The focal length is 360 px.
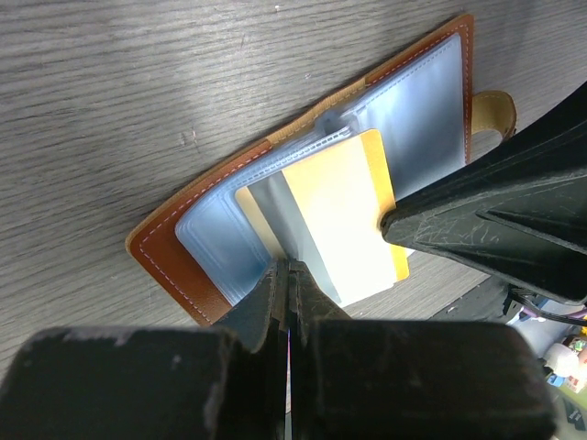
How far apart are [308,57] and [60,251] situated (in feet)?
0.321

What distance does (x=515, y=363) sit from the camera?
0.032m

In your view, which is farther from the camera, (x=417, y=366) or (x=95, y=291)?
(x=95, y=291)

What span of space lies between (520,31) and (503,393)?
0.199 meters

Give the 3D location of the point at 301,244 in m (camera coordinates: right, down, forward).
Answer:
(0.003, 0.009, 0.146)

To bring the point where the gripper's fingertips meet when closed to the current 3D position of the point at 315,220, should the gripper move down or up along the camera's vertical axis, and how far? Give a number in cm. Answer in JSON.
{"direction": "up", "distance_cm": 1.9}

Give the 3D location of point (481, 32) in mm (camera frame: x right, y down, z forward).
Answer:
(82, -83, 157)

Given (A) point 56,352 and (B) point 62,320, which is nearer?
(A) point 56,352

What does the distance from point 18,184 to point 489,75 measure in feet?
0.644

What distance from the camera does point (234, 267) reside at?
13.6cm

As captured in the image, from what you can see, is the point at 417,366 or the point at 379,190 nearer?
the point at 417,366

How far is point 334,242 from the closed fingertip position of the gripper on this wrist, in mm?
22

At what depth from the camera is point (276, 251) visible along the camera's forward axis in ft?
0.470

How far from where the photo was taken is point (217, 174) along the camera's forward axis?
118 millimetres

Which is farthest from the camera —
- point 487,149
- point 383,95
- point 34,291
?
point 487,149

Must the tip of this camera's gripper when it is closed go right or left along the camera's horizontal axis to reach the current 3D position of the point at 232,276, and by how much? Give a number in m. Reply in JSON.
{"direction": "left", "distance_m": 0.020}

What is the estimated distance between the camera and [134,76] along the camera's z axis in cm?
9.4

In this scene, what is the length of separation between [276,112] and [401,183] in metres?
0.070

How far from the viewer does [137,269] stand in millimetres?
122

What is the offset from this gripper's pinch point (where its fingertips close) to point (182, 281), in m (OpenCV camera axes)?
(-0.036, 0.003, -0.021)

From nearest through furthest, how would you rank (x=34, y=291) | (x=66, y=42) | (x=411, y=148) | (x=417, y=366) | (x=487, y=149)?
(x=417, y=366) → (x=66, y=42) → (x=34, y=291) → (x=411, y=148) → (x=487, y=149)

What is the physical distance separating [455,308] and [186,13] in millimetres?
296

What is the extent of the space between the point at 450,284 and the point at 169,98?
247 millimetres

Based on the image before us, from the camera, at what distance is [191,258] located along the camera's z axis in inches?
4.95

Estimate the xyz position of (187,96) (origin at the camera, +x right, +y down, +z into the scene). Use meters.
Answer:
(-0.031, -0.036, 0.103)

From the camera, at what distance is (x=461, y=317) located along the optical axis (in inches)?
12.69

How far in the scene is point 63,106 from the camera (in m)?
0.089
